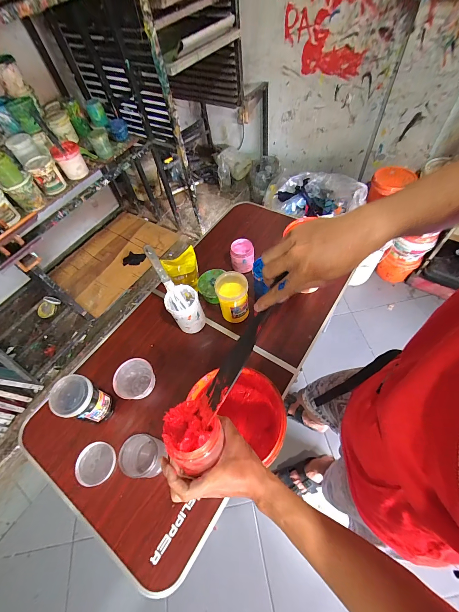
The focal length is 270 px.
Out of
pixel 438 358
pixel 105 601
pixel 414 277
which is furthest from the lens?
pixel 414 277

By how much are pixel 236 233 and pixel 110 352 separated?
658 mm

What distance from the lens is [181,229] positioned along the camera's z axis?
1936 mm

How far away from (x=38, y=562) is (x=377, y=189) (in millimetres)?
2329

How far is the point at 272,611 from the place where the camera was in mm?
1008

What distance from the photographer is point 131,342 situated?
894 mm

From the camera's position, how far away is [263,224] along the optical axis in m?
1.105

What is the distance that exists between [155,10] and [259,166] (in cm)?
120.0

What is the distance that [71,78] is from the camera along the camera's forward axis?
56.33 inches

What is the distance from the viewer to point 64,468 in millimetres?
697

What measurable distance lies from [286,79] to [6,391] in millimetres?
2239

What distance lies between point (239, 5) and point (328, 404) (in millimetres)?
1604

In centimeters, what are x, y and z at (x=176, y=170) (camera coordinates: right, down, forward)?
(-39.7, -100.9, 198.3)

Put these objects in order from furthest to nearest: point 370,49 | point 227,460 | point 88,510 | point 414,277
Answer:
point 414,277
point 370,49
point 88,510
point 227,460

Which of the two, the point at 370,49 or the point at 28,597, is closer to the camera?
the point at 28,597

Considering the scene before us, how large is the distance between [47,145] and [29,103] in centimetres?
18.5

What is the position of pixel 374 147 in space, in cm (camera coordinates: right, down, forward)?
(82.3, -90.4, 151.9)

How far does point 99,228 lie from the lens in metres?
2.090

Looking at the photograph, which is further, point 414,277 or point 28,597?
point 414,277

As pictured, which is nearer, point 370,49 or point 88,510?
point 88,510

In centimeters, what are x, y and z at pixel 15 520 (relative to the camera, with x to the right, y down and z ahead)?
(-101.4, 101.9, 126.5)

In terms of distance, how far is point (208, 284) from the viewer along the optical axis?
91.8cm

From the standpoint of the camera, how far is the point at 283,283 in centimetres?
33.2
